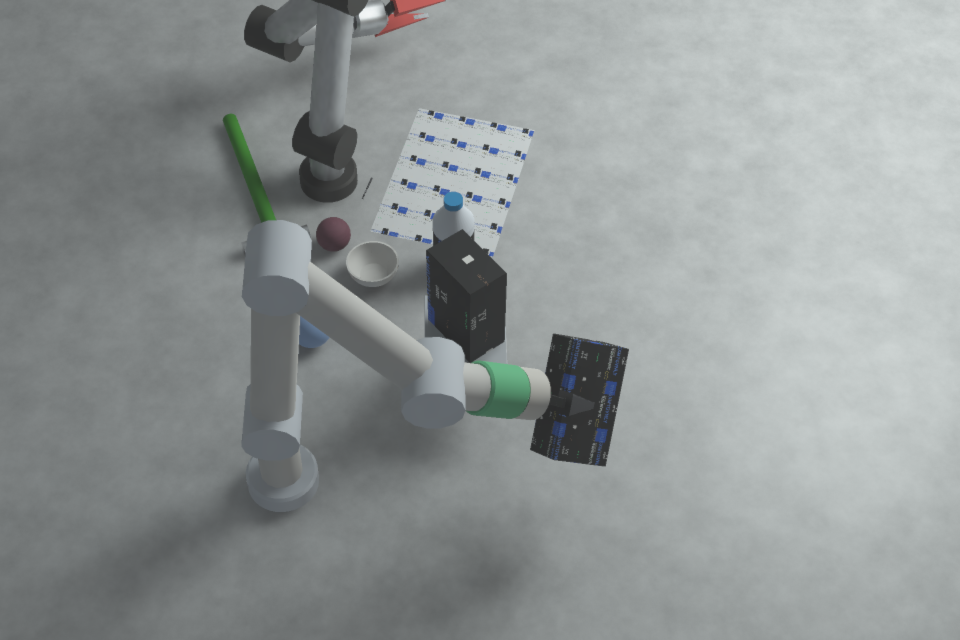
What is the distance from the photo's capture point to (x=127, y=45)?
279.9 cm

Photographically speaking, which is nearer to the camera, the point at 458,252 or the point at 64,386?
the point at 458,252

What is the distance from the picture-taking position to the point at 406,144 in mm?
2654

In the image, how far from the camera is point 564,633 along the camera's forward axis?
209.8 centimetres

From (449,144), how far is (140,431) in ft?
2.461

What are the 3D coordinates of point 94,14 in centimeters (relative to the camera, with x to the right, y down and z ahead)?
(-71.8, -56.9, 284.9)

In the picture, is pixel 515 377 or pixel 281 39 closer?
pixel 515 377

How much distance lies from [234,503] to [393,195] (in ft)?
2.085

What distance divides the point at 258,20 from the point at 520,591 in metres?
1.069

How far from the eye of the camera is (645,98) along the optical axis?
8.951 feet

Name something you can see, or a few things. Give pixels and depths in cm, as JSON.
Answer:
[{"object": "box", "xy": [587, 381], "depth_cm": 205.8}]

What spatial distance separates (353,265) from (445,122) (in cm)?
36.8

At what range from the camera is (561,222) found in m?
2.549

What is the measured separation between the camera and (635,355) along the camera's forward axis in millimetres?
2385

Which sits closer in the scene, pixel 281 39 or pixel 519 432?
pixel 519 432

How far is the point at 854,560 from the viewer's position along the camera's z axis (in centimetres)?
217.0

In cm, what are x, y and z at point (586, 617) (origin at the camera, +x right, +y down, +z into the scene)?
(14.7, 41.1, 211.3)

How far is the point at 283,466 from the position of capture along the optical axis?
2151 millimetres
